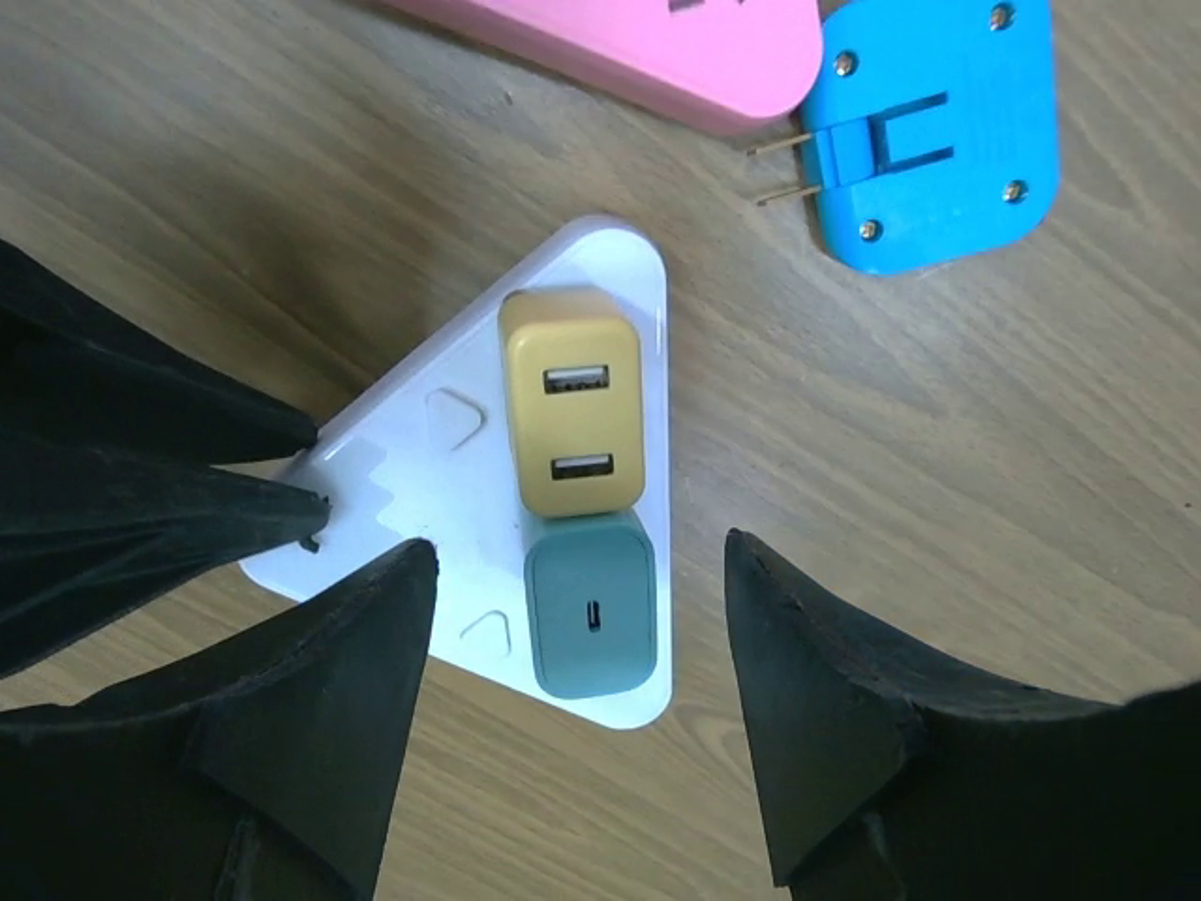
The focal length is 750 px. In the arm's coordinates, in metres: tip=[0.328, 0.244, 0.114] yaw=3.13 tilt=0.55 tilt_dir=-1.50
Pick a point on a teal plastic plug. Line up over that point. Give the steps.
Teal plastic plug: pixel (595, 616)
Spot straight below the gripper: (578, 550)
Offset right in the image ≈ 0.003 m
Offset up in the image ≈ -0.017 m
Image right, in the arm's axes = (cos(yaw), sin(yaw)) = (cos(3.13), sin(3.13)) = (-1.000, 0.012)
Image up, in the arm's axes = (-sin(yaw), cos(yaw)) = (-0.012, -1.000)
Move = offset right × image right + offset up × image up = 0.003 × (-1.000, 0.012) + (-0.017) × (-0.012, -1.000) = (-0.003, 0.017) m
New position = tip + move = (0.328, 0.244) + (-0.003, 0.017) = (0.325, 0.261) m
Length of the move = √((-0.003)² + 0.017²) = 0.017 m
Already lined up (within 0.02 m)? 0.017 < 0.02, so yes
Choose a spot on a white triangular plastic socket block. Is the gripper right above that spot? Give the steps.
White triangular plastic socket block: pixel (578, 263)
Spot straight below the gripper: (578, 550)
Offset right in the image ≈ -0.003 m
Offset up in the image ≈ 0.053 m
Image right, in the arm's axes = (cos(yaw), sin(yaw)) = (cos(3.13), sin(3.13)) = (-1.000, 0.012)
Image up, in the arm's axes = (-sin(yaw), cos(yaw)) = (-0.012, -1.000)
Move = offset right × image right + offset up × image up = -0.003 × (-1.000, 0.012) + 0.053 × (-0.012, -1.000) = (0.002, -0.053) m
New position = tip + move = (0.328, 0.244) + (0.002, -0.053) = (0.330, 0.191) m
Length of the move = √(0.002² + (-0.053)²) = 0.053 m
Lined up (within 0.02 m)? 0.053 ≥ 0.02, so no
